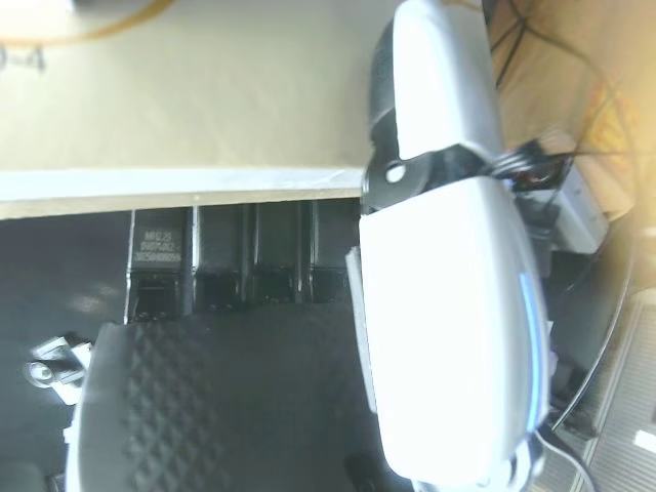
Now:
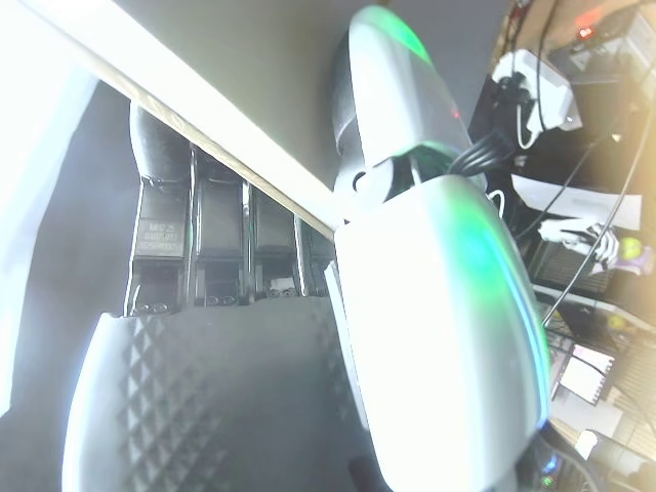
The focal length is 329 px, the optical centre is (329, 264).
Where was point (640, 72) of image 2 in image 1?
[569, 223]
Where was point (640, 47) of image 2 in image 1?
[570, 199]
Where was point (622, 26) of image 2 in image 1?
[552, 174]
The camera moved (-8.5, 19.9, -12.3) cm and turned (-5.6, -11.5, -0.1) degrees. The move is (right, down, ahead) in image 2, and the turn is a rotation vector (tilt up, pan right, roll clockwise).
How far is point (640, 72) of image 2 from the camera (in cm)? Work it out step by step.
Same point in image 1: (569, 223)
Lens distortion: too large to triangulate
Depth by eye ≈ 45.0 cm
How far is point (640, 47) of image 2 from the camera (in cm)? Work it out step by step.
Same point in image 1: (570, 199)
Lens distortion: too large to triangulate
Depth by eye ≈ 42.9 cm
